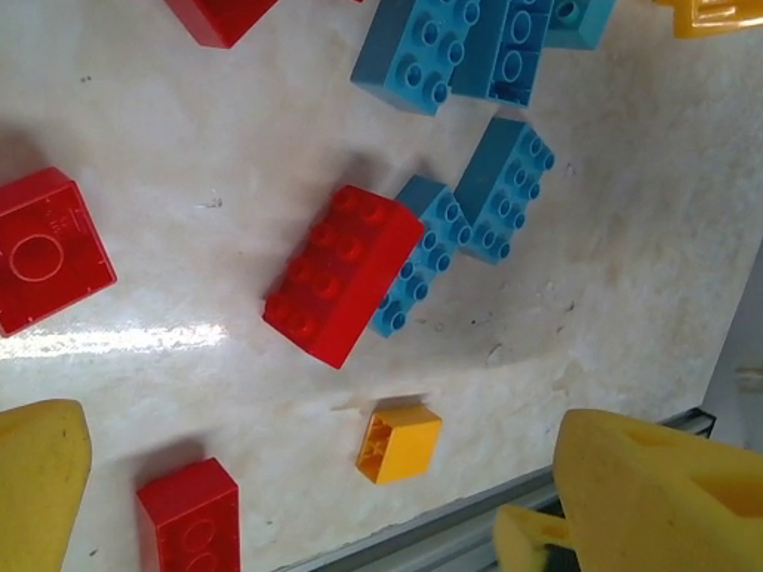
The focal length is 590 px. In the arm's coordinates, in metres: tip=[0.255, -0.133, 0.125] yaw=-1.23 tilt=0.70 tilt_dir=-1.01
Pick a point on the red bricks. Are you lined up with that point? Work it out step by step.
Red bricks: at (25, 249)
Going straight down, the gripper lands at: (117, 266)
Gap right in the image ≈ -0.021 m
Gap up in the image ≈ 0.010 m
Image right, in the arm's axes = (cos(yaw), sin(yaw)) = (cos(-1.23), sin(-1.23)) = (0.334, -0.942)
Image up, in the arm's axes = (-sin(yaw), cos(yaw)) = (0.942, 0.334)
Move = gap right × image right + gap up × image up = -0.021 × (0.334, -0.942) + 0.010 × (0.942, 0.334) = (0.002, 0.023) m
New position = tip + move = (0.255, -0.133) + (0.002, 0.023) = (0.257, -0.110) m
Distance to move = √(0.002² + 0.023²) = 0.023 m
Lined up (within 0.02 m)? 0.023 ≥ 0.02, so no
